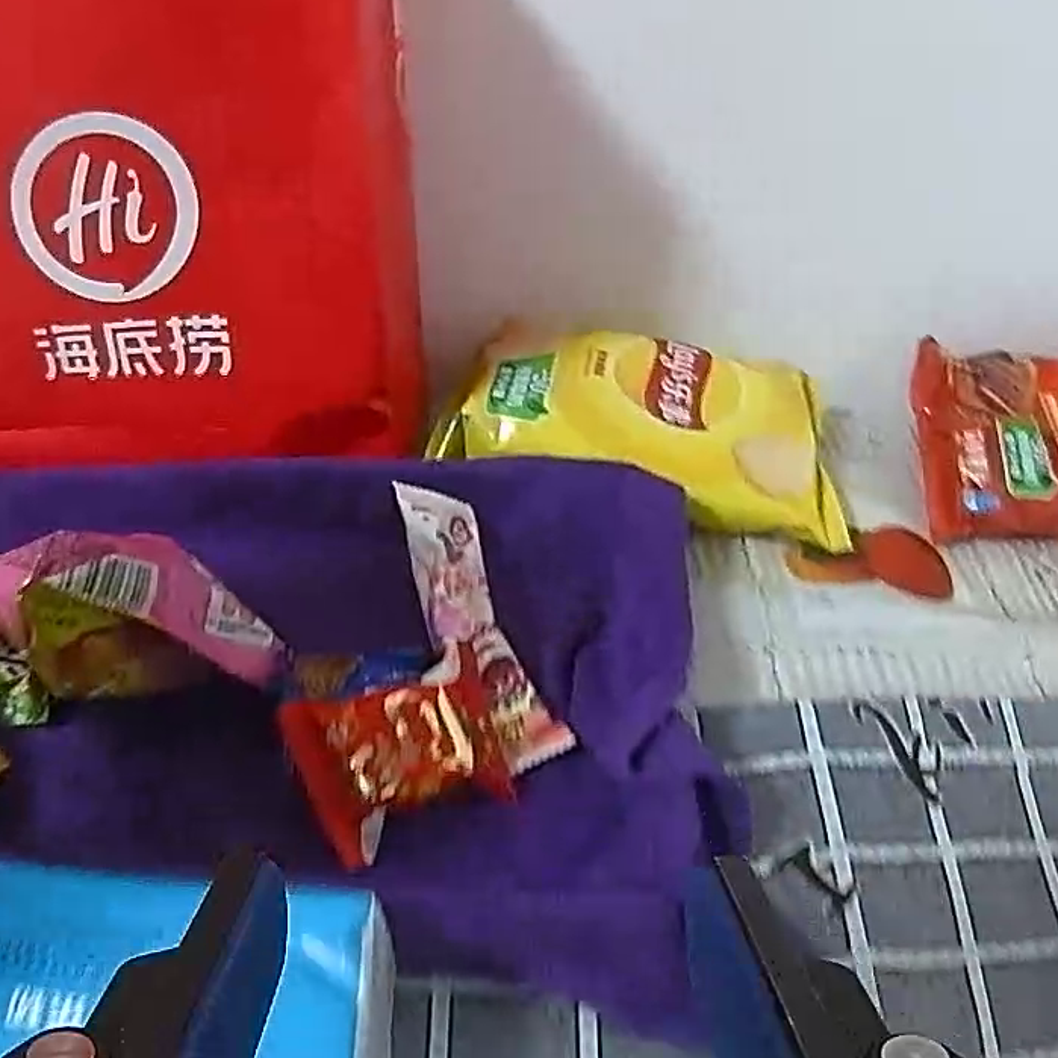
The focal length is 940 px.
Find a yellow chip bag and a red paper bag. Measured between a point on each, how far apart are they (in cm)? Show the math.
Yellow chip bag: pixel (668, 427), depth: about 40.5 cm
Red paper bag: pixel (153, 185), depth: about 31.3 cm
Gap across the image: about 22.4 cm
Depth gap = 40.5 - 31.3 = 9.2 cm
Distance = sqrt(gap across the image^2 + depth gap^2) = sqrt(22.4^2 + 9.2^2) = 24.2 cm
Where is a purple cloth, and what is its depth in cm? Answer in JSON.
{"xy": [199, 805], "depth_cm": 30.2}
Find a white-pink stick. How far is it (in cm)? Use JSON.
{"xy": [456, 556], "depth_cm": 35.3}
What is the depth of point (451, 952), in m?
0.25
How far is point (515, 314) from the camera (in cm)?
46.8
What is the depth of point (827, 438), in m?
0.48
